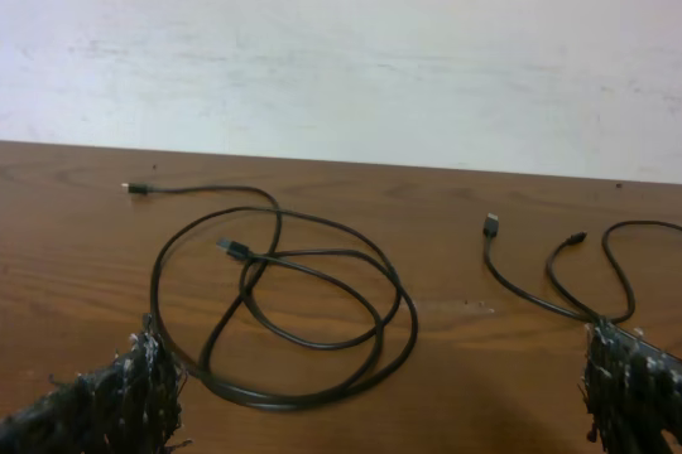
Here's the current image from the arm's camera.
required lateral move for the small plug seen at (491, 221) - right
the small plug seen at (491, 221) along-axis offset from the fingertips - 361 millimetres
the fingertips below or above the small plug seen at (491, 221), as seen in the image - below
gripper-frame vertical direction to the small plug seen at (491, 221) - down
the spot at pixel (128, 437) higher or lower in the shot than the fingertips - lower
